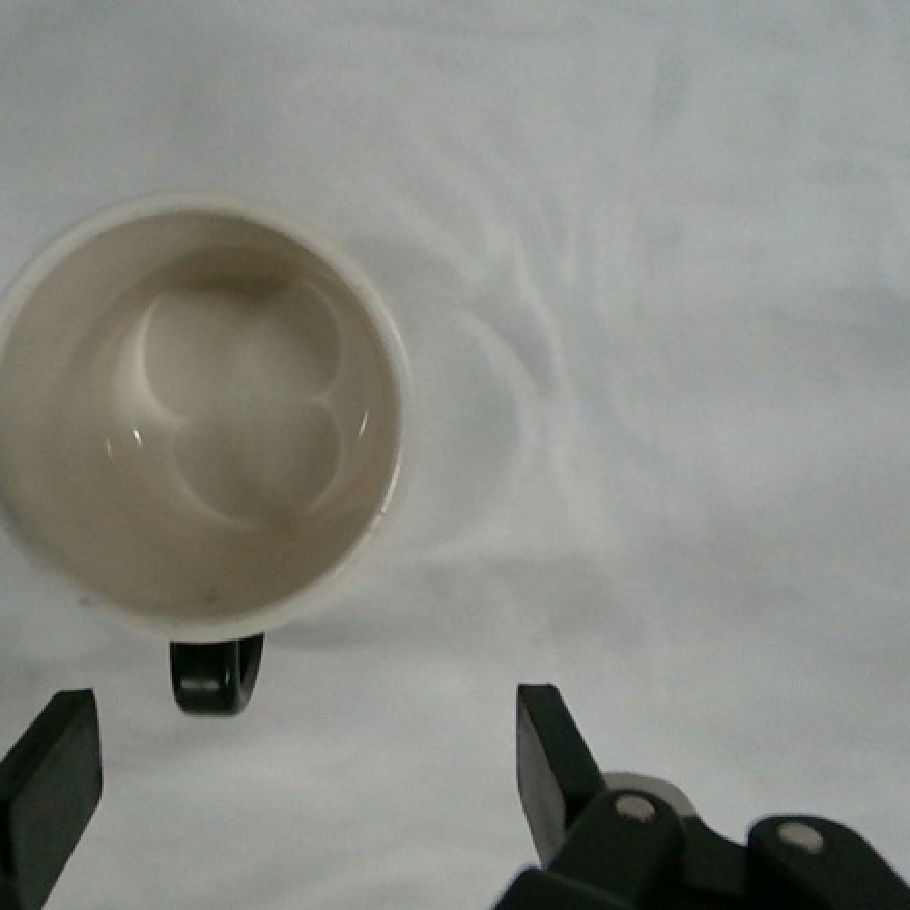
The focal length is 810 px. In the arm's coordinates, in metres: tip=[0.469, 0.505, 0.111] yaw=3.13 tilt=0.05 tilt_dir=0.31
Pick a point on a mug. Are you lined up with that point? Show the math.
Mug: at (189, 411)
Spot straight below the gripper: (336, 570)
Error right in the picture ≈ -0.044 m
Error up in the picture ≈ 0.051 m
Picture right, in the arm's axes = (cos(yaw), sin(yaw)) = (cos(3.13), sin(3.13)) = (-1.000, 0.012)
Picture up, in the arm's axes = (-sin(yaw), cos(yaw)) = (-0.012, -1.000)
Move = error right * picture right + error up * picture up = -0.044 * (-1.000, 0.012) + 0.051 * (-0.012, -1.000) = (0.043, -0.052) m
Target = tip + move = (0.469, 0.505) + (0.043, -0.052) = (0.512, 0.453) m
Length of the move = sqrt(0.043^2 + (-0.052)^2) = 0.067 m
Lined up (within 0.02 m)? 0.067 >= 0.02, so no
